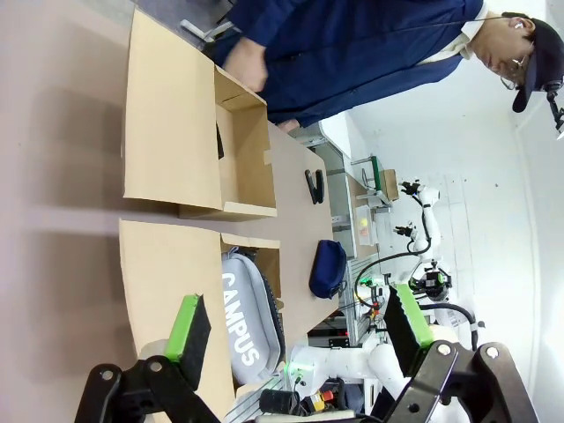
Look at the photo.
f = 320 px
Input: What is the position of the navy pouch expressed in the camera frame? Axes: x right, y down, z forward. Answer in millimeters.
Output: (155, 154, 1019)
